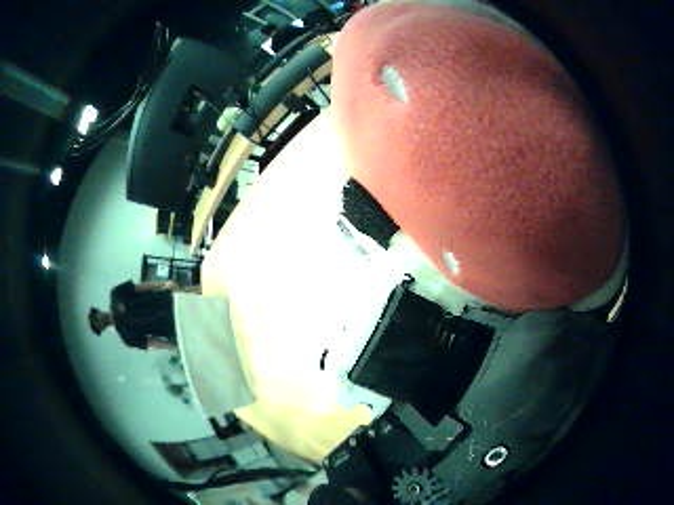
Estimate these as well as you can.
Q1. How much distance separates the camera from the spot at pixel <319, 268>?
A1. Somewhere near 0.226 metres.

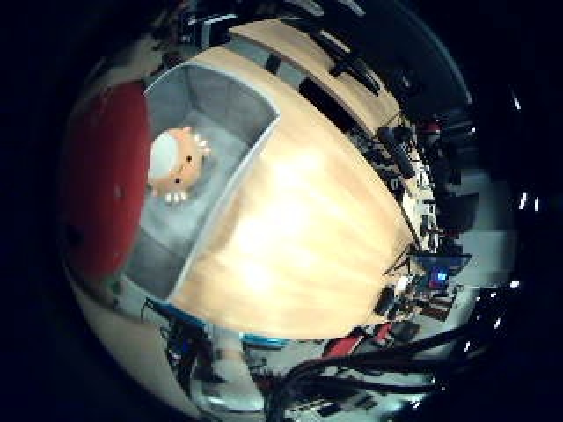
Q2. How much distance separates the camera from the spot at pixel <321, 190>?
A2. Somewhere near 0.400 metres.

